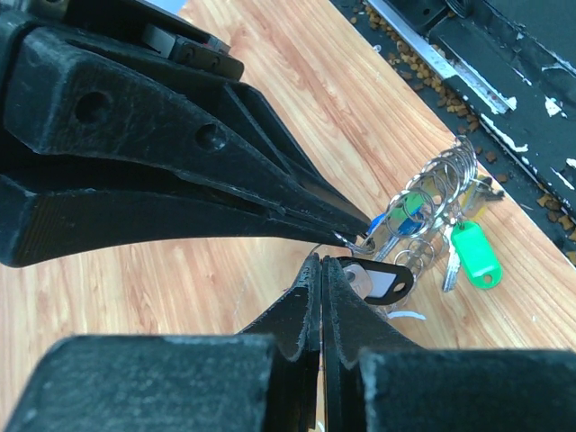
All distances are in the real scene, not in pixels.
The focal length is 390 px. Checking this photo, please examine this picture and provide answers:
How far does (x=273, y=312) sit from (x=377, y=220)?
0.089 m

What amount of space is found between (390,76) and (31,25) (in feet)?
1.006

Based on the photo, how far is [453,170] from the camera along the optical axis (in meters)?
0.182

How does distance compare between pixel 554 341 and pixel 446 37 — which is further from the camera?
pixel 446 37

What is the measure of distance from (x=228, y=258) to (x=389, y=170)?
0.184 m

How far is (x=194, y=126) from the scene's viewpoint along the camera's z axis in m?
0.107

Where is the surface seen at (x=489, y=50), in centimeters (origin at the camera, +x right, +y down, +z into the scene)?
(15.8, -13.0, 29.2)

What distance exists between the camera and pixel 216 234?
0.133 metres

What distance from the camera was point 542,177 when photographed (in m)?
0.246

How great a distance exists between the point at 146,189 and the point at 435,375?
98 mm

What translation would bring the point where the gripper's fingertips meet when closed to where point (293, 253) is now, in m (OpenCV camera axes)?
(-0.007, 0.015, 0.203)

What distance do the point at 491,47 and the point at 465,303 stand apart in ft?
0.657

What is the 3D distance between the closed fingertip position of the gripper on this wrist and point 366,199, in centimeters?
18.3

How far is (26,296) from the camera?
0.629 meters

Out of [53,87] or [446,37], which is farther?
[446,37]

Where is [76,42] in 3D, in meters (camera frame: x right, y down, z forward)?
(-0.043, -0.035, 0.084)

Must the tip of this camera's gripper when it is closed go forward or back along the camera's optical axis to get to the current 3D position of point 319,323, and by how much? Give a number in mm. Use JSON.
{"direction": "back", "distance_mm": 61}

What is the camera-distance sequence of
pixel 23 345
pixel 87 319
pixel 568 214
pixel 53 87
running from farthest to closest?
pixel 23 345, pixel 87 319, pixel 568 214, pixel 53 87

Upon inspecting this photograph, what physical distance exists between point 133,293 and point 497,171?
41.0 cm

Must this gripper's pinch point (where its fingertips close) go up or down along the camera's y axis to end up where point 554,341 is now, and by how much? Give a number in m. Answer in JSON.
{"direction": "down", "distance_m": 0.057}

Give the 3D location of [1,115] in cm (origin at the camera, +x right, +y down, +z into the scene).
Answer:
(-5.8, -2.1, 8.5)

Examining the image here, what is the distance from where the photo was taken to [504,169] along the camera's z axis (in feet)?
0.917

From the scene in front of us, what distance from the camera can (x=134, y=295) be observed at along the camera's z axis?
47.2 centimetres

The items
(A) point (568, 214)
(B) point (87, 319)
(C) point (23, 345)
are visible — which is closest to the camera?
(A) point (568, 214)

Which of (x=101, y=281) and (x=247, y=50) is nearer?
(x=247, y=50)

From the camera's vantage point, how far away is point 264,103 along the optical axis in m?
0.166

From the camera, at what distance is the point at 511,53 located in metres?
0.280
